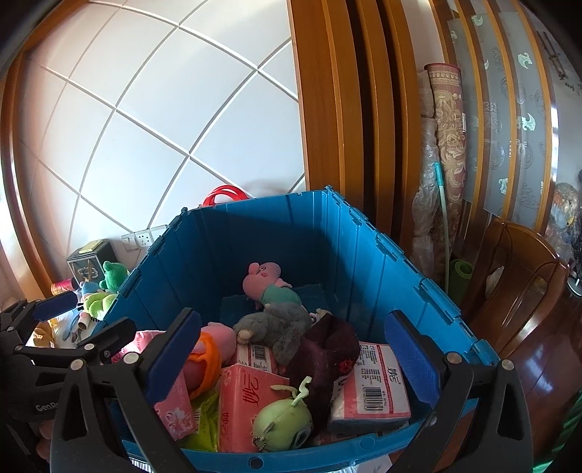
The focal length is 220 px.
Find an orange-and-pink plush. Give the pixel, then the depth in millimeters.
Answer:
[211, 349], 240 millimeters

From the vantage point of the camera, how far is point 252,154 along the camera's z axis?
0.799 metres

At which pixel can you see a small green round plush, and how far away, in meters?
(284, 424), 0.160 meters

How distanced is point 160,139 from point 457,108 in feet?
4.171

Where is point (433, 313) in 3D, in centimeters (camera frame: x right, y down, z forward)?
(14.7, 6.9, 19.0)

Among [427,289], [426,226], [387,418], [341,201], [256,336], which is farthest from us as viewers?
[426,226]

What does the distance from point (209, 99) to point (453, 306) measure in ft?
2.975

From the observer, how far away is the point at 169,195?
796 millimetres

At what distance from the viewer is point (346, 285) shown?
0.465m

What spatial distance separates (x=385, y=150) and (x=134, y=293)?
0.864m

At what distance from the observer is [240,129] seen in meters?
0.745

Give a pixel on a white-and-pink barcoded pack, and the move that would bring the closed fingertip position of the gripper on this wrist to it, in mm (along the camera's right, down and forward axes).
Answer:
[375,389], offset (87, 113, 57)

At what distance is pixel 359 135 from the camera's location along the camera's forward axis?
0.689 meters

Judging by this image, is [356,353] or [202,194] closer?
[356,353]

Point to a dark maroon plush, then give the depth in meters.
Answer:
(327,360), 0.191 meters

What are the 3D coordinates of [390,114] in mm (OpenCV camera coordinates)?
(370, -492, 666)

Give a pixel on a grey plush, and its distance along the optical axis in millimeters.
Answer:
(280, 328), 383 millimeters

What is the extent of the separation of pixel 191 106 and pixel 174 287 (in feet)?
2.223

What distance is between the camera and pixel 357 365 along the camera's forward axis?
0.219 metres

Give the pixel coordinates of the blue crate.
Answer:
[364,255]

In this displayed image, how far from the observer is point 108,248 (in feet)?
2.535

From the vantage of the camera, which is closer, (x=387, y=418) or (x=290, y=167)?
(x=387, y=418)

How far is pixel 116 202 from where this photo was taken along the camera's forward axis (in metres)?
0.741
